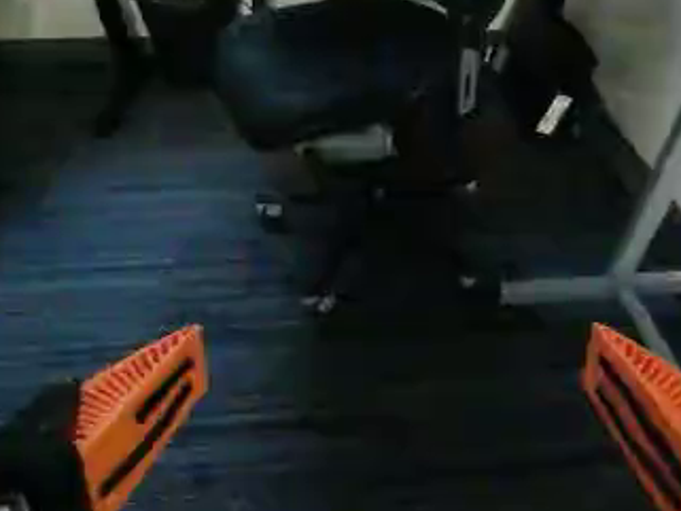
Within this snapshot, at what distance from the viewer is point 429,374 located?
1086 mm

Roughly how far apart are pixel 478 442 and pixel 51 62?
2.133m

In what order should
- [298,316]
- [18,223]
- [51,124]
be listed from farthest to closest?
[51,124] → [18,223] → [298,316]

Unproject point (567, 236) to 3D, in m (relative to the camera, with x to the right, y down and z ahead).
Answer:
(0.624, -0.054, 1.343)

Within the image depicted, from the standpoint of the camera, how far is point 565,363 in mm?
1080

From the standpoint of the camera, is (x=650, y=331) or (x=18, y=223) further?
(x=18, y=223)

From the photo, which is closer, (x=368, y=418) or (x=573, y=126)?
(x=368, y=418)

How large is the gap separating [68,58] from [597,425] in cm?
224.9

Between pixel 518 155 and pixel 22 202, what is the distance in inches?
59.25

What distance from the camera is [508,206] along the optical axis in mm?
1436

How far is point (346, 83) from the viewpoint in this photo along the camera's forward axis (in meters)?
0.890

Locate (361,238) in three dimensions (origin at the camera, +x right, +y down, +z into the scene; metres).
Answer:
(0.058, -0.049, 1.351)

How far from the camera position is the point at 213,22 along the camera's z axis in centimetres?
179.9

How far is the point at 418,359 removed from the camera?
1.111m

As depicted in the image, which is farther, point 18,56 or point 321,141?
point 18,56

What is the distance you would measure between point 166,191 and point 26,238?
0.370 m

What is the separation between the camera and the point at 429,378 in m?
1.079

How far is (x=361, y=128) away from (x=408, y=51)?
171mm

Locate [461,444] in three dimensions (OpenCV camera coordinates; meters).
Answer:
(0.234, 0.361, 0.982)

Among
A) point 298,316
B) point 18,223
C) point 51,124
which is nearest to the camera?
point 298,316

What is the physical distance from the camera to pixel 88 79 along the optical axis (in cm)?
199.6

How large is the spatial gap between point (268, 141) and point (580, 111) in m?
1.219

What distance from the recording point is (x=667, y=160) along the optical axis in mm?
854
